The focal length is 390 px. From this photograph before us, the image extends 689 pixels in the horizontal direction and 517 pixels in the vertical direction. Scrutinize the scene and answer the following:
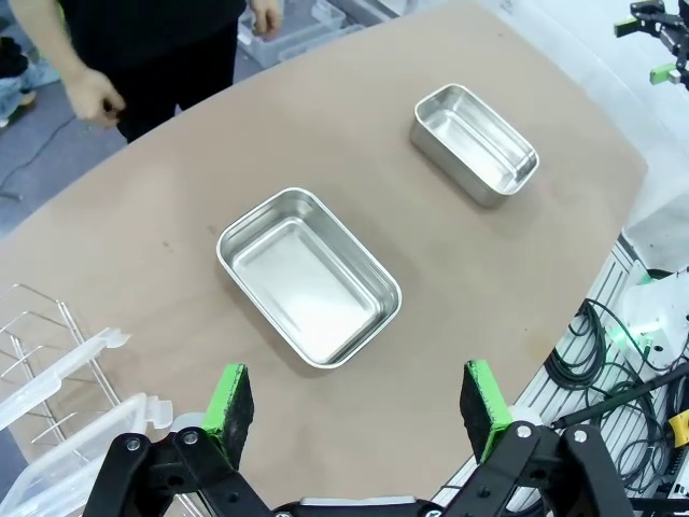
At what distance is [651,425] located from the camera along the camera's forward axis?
0.585 m

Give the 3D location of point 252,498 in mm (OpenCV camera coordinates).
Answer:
(-20, 52, 72)

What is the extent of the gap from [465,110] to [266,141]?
0.315m

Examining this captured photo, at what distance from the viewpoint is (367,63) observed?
1.985 ft

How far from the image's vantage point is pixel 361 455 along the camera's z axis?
0.387 m

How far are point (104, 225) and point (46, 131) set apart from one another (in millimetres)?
1590

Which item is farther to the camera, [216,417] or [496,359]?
[496,359]

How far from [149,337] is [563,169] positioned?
68.4 centimetres

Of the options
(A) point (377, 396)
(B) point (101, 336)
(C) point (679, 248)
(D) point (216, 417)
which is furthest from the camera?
(C) point (679, 248)

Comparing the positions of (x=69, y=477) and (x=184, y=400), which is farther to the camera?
(x=184, y=400)

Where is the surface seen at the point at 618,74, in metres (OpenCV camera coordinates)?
(1.054, -0.709, 1.116)

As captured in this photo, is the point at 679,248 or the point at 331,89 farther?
the point at 679,248

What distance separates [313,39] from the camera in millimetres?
1801

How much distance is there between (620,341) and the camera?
65.8cm

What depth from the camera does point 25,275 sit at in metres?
0.383

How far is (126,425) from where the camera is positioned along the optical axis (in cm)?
32.8

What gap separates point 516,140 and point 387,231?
0.254 m

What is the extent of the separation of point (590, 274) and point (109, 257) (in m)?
0.682

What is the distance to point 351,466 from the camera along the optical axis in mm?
381

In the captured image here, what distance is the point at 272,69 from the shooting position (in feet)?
1.855

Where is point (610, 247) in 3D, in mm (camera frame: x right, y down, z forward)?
(456, -21, 561)

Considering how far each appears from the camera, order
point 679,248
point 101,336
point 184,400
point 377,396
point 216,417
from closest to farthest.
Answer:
point 216,417 → point 101,336 → point 184,400 → point 377,396 → point 679,248

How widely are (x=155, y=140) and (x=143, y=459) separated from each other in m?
0.504
